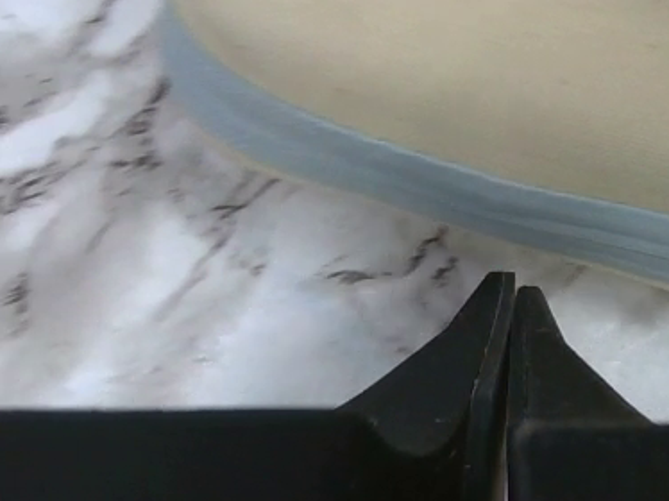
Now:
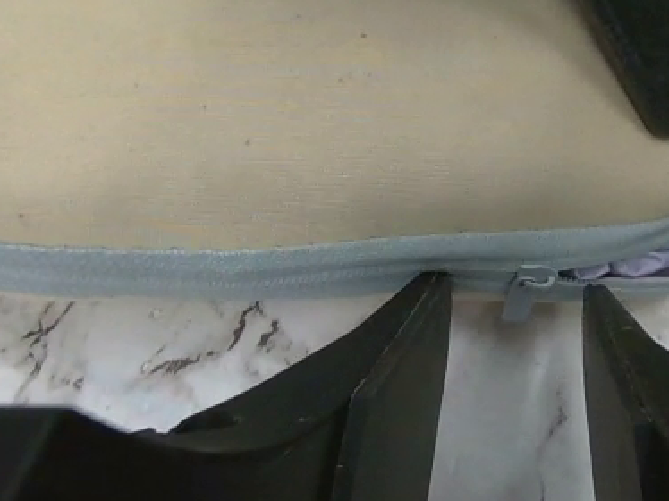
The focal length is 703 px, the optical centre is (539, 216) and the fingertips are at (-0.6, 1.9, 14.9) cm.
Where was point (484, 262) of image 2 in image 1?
out of view
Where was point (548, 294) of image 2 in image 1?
out of view
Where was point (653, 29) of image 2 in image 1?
out of view
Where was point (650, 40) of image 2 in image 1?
out of view
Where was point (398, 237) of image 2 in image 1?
[643, 209]
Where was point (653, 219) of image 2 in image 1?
out of view
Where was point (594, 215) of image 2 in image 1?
out of view
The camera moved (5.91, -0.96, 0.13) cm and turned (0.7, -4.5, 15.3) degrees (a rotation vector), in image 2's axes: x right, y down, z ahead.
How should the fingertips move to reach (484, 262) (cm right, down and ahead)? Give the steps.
Same point in image 1: out of view, so can't triangulate
Depth by eye ≈ 14.4 cm
Right of the camera = (x - centre x) × depth / focal length = (484 - 539) × 14.4 / 703 = -1.1 cm
Down from the camera = (y - centre y) × depth / focal length = (262 - 216) × 14.4 / 703 = 0.9 cm
Offset = (right, down, depth) - fingertips = (-1.1, 0.9, 14.4) - (-0.6, 1.9, 14.9) = (-0.5, -1.0, -0.5) cm
Would closing now pinch that exact spot? yes
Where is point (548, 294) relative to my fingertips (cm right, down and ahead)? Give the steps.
Same point in image 1: out of view, so can't triangulate
Depth by eye ≈ 16.3 cm
Right of the camera = (x - centre x) × depth / focal length = (548 - 539) × 16.3 / 703 = 0.2 cm
Down from the camera = (y - centre y) × depth / focal length = (294 - 216) × 16.3 / 703 = 1.8 cm
Offset = (right, down, depth) - fingertips = (0.2, 1.8, 16.3) - (-0.6, 1.9, 14.9) = (0.8, -0.1, 1.4) cm
Would closing now pinch that exact spot? maybe
